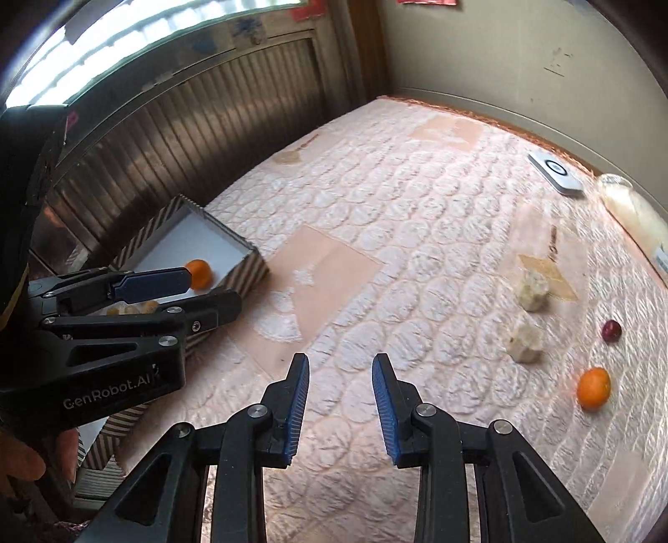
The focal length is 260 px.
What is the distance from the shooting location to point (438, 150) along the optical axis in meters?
0.312

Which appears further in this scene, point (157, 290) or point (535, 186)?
point (535, 186)

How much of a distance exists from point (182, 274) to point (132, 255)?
245mm

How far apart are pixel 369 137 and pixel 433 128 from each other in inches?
4.72

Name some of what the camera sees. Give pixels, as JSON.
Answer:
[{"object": "dark red fruit", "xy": [611, 330]}]

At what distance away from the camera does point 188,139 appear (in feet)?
1.128

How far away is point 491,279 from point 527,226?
0.328 feet

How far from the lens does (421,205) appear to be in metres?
0.255

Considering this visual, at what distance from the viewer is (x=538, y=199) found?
23.6cm

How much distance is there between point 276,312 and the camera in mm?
217

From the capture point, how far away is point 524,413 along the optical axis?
136 mm

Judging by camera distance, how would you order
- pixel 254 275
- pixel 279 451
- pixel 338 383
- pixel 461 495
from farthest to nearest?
pixel 254 275
pixel 338 383
pixel 279 451
pixel 461 495

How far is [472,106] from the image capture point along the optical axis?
1.551 ft

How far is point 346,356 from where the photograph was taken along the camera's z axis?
0.613 feet

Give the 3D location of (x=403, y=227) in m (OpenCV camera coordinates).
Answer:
(0.066, -0.067, 0.241)

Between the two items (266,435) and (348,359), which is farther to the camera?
(348,359)

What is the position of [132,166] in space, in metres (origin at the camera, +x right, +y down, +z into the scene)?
(-0.338, -0.215, 0.285)

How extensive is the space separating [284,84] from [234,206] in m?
0.360
